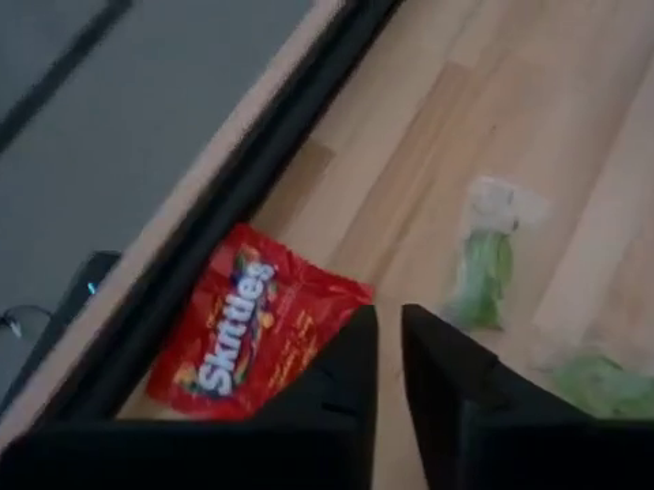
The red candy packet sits 8.7 cm from the gripper's fingertips.
